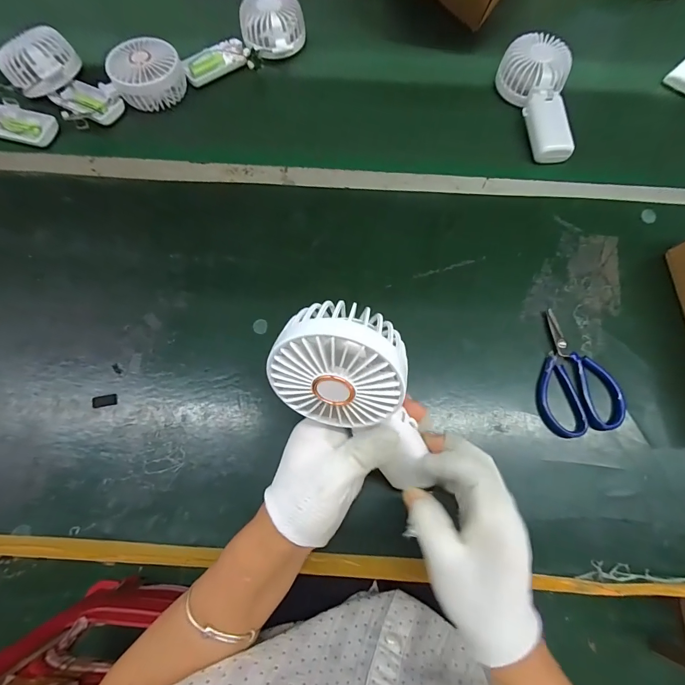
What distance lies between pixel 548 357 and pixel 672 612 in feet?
3.026

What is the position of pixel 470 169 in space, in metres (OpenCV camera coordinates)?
(0.211, -0.282, 0.594)

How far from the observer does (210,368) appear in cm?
37.0

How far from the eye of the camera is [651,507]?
313 millimetres

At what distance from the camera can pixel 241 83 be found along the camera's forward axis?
1.742 feet

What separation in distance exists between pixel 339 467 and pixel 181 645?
18.2 cm

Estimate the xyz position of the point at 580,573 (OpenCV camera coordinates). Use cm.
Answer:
(21.0, 20.3, 30.0)

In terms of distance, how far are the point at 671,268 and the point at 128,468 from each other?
0.593 m

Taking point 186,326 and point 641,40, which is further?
point 641,40

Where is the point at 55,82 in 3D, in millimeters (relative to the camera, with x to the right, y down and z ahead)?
(-363, -329, 486)

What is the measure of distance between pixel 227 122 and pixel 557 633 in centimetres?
131.3

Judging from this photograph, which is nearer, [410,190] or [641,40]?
[410,190]

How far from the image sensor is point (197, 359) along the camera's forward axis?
1.229 feet

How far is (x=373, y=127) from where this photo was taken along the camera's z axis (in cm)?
60.2

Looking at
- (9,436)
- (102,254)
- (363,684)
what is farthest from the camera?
(102,254)

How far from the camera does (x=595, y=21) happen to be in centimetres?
58.8

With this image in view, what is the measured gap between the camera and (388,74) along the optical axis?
0.573 metres

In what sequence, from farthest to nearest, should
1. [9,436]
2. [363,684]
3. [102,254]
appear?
1. [102,254]
2. [9,436]
3. [363,684]

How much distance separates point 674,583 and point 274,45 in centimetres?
75.3

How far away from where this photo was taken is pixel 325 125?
59.3cm

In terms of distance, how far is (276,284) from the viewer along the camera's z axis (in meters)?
0.392

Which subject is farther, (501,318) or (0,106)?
(0,106)

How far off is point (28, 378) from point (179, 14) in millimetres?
698
